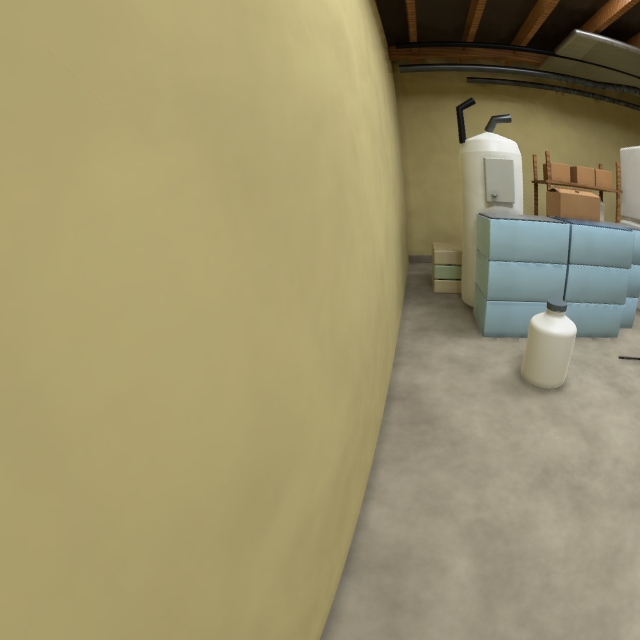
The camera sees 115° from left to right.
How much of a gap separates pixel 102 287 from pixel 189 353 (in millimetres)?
78

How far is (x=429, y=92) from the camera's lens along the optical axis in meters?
3.088

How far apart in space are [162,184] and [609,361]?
2.239 m

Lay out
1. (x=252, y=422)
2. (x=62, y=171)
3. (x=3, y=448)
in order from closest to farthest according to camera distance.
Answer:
(x=3, y=448) < (x=62, y=171) < (x=252, y=422)

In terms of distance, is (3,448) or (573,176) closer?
(3,448)

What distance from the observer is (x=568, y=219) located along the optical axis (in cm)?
166.7

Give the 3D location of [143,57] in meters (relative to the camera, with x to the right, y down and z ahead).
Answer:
(-0.103, -0.153, 0.120)

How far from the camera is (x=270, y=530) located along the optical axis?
297mm

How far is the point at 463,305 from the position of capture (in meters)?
2.448

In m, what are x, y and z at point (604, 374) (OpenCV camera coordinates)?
(1.605, 0.307, 1.272)

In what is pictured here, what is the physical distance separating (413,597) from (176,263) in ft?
3.038

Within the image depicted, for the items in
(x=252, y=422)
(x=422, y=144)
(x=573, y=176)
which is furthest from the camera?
(x=422, y=144)

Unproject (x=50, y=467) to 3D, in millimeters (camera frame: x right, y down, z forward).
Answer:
(-117, 64, 92)

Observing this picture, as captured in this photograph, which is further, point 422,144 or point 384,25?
point 422,144

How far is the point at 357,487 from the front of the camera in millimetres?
819

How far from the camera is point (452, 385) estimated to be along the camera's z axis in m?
1.474

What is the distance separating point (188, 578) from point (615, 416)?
170.2cm

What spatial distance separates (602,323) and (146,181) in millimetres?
2505

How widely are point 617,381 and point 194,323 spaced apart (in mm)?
2011

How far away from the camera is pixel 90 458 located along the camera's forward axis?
0.114 metres

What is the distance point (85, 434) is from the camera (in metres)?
0.114

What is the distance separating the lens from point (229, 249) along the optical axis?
9.17 inches

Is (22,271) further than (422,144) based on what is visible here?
No
